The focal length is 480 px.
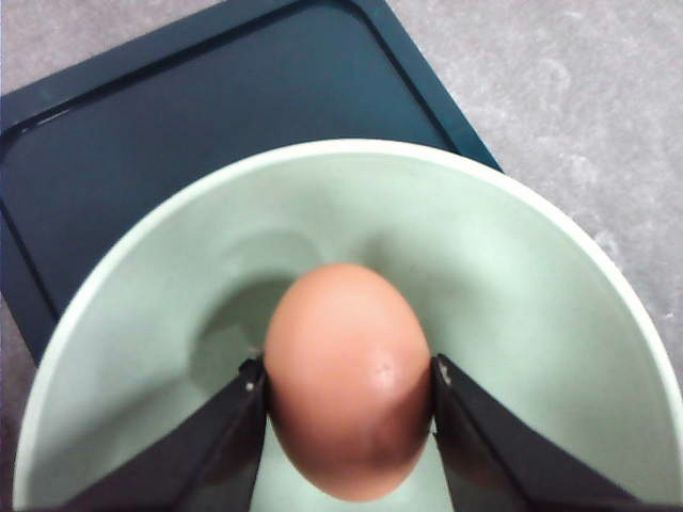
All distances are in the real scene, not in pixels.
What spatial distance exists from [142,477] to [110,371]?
1.61 inches

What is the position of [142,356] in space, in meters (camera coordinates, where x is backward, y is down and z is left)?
(-0.116, 0.024, 0.051)

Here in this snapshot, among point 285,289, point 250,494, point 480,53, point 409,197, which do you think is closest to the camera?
point 250,494

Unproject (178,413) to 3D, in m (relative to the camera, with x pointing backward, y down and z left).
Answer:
(-0.133, 0.043, 0.048)

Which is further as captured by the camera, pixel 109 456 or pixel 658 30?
pixel 658 30

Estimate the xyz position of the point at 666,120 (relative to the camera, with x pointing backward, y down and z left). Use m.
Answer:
(-0.196, -0.055, -0.125)

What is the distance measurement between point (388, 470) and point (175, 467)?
0.047 meters

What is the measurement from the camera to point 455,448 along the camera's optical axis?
0.102 meters

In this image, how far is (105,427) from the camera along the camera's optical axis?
10.9 cm

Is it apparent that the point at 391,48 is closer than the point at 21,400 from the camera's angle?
No

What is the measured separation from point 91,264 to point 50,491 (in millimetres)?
82

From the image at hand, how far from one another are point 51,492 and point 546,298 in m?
0.119

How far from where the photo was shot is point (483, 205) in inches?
4.77

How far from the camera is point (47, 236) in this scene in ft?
0.525

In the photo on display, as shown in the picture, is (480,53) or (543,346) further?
(480,53)

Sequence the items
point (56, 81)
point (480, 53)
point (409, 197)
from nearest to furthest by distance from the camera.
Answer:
point (409, 197) → point (56, 81) → point (480, 53)

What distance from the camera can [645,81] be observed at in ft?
0.656

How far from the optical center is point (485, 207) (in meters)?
0.122

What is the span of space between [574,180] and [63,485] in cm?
18.3

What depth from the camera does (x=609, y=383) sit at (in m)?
0.117

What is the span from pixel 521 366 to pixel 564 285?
2.9 cm

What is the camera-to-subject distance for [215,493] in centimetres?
8.4

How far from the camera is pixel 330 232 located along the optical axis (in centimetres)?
13.7
